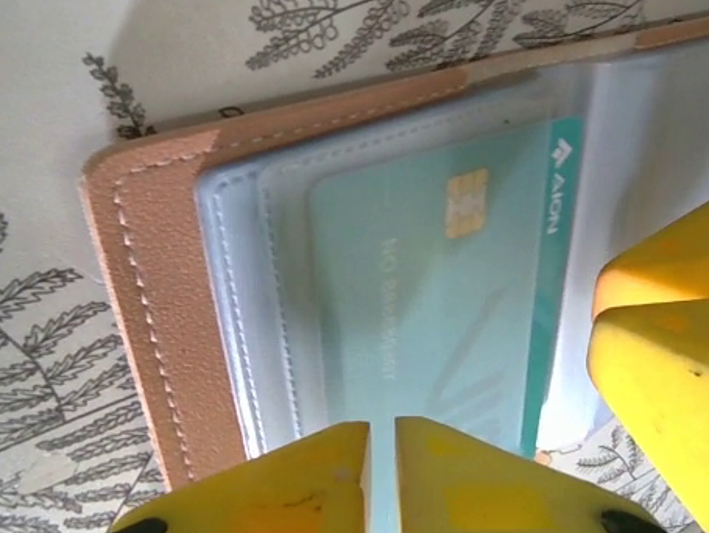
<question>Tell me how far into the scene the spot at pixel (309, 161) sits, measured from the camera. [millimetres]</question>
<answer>82</answer>
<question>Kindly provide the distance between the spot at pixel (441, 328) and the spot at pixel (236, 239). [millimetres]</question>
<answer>44</answer>
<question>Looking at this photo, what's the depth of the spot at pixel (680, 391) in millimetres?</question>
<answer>91</answer>
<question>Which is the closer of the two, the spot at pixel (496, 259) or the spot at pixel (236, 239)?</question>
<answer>spot at pixel (236, 239)</answer>
